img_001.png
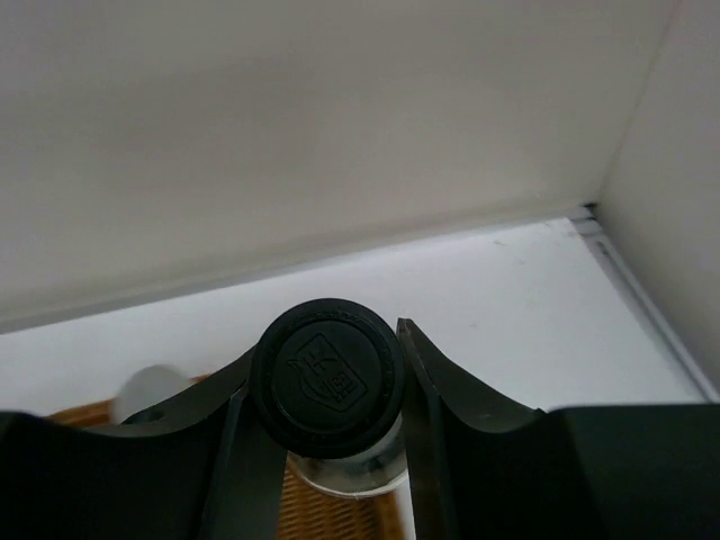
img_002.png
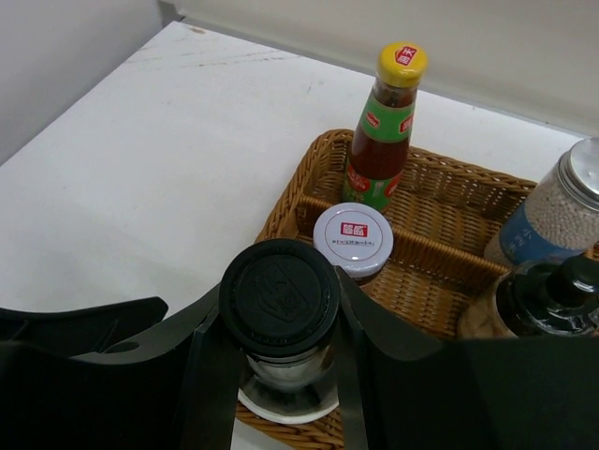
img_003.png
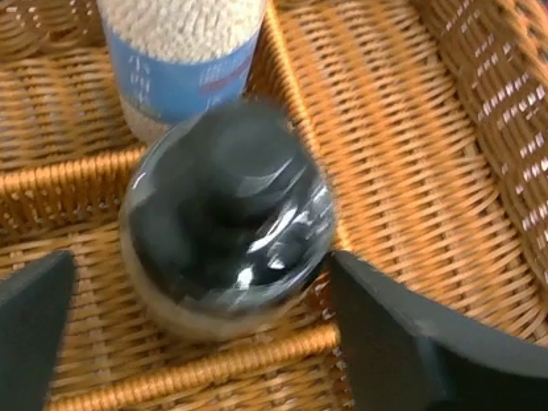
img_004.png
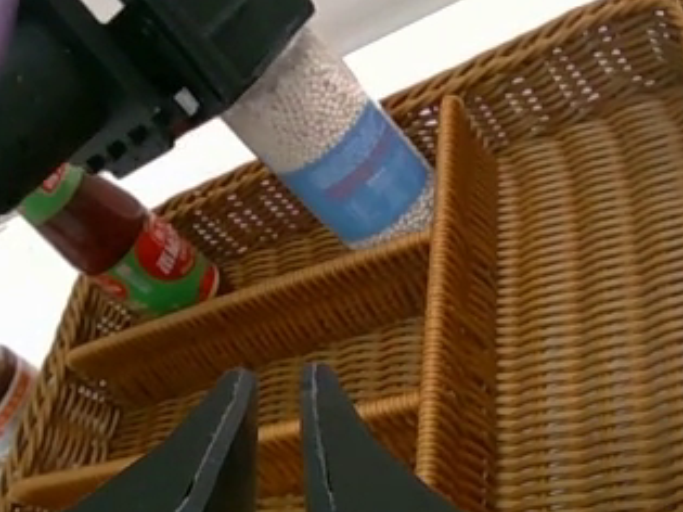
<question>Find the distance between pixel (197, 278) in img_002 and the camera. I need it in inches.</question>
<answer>14.9 inches</answer>
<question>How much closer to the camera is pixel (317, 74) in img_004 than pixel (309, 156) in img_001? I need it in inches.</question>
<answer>6.4 inches</answer>
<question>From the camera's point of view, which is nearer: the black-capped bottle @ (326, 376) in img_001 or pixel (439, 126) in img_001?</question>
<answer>the black-capped bottle @ (326, 376) in img_001</answer>
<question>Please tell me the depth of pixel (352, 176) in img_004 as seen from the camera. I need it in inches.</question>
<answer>14.9 inches</answer>
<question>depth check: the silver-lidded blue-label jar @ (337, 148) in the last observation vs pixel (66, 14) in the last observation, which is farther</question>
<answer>the silver-lidded blue-label jar @ (337, 148) in the last observation</answer>
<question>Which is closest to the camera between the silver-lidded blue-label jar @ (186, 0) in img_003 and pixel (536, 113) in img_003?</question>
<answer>the silver-lidded blue-label jar @ (186, 0) in img_003</answer>
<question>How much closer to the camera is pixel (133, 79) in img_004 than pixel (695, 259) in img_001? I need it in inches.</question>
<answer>7.4 inches</answer>
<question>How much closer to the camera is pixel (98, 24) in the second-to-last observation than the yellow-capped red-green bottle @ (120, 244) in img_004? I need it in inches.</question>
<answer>8.4 inches</answer>
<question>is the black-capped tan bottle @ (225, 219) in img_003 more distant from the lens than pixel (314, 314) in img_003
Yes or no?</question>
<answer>no</answer>
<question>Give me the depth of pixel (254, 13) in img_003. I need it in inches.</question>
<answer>6.5 inches</answer>
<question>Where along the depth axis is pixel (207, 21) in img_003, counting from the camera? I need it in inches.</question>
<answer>6.0 inches</answer>
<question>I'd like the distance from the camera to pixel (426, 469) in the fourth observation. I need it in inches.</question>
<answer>11.5 inches</answer>
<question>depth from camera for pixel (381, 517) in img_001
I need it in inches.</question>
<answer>14.3 inches</answer>
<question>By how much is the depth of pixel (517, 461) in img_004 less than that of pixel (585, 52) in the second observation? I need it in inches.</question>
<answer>3.6 inches</answer>
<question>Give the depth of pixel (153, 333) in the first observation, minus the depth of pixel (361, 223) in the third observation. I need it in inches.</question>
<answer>12.7 inches</answer>
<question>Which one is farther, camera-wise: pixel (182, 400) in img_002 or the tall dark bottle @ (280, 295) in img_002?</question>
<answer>the tall dark bottle @ (280, 295) in img_002</answer>
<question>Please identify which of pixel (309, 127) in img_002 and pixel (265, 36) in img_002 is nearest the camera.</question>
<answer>pixel (309, 127) in img_002</answer>
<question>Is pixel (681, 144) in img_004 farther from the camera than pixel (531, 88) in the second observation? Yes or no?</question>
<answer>no</answer>
